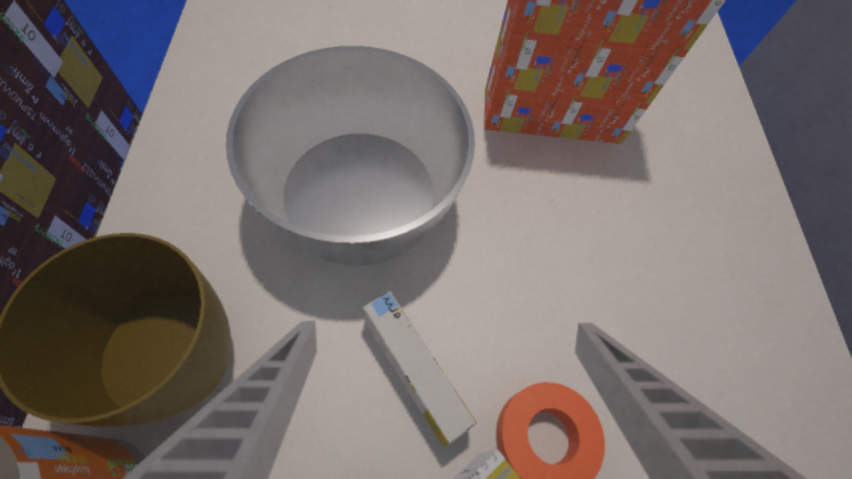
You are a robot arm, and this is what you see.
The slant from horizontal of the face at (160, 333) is 0 deg.
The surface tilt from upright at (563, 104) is 0 deg.
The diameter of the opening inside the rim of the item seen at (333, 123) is 15.2 cm.
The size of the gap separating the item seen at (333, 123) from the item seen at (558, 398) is 11.7 cm.
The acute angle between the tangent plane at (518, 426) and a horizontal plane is 0 deg.
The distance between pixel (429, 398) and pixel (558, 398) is 8.4 cm.
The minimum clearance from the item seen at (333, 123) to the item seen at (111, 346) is 4.5 cm.
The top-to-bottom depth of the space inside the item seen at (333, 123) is 7.3 cm.
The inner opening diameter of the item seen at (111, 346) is 9.3 cm.
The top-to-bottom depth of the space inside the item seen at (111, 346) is 7.4 cm.
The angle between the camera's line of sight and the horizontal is 63 deg.
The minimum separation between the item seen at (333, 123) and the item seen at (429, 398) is 2.4 cm.
